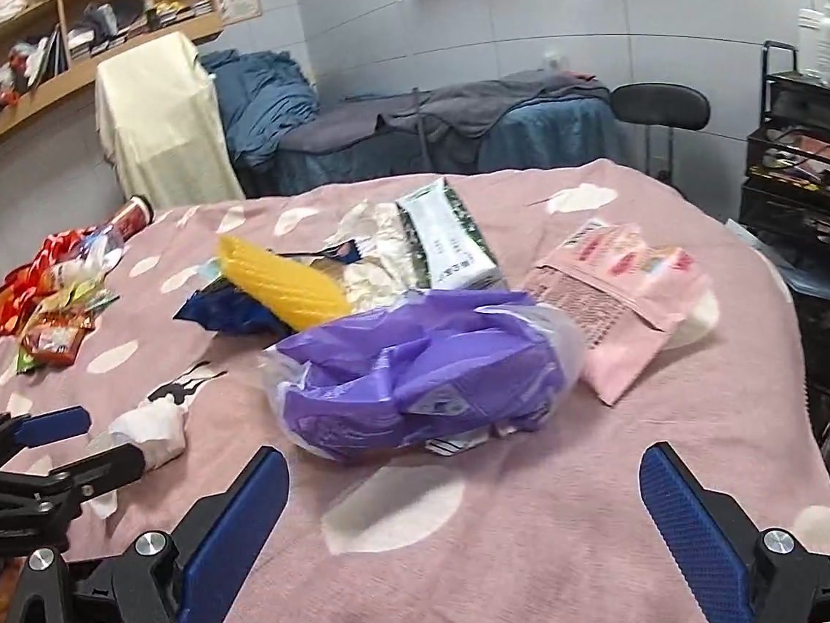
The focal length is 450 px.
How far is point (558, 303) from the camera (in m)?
0.269
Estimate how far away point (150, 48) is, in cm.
116.0
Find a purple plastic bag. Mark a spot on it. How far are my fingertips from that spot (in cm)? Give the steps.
Where the fingertips would meet: pixel (467, 451), depth ≈ 12.9 cm
Purple plastic bag: pixel (426, 380), depth ≈ 18.2 cm
Forward = object depth - fingertip depth = 18.2 - 12.9 = 5.3 cm
Right of the fingertips ≈ -1.6 cm
Down from the fingertips ≈ -1.5 cm
Straight-line distance = √(forward² + right² + down²) = √(5.3² + (-1.6)² + (-1.5)²) = 5.7 cm
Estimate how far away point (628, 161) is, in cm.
128.6
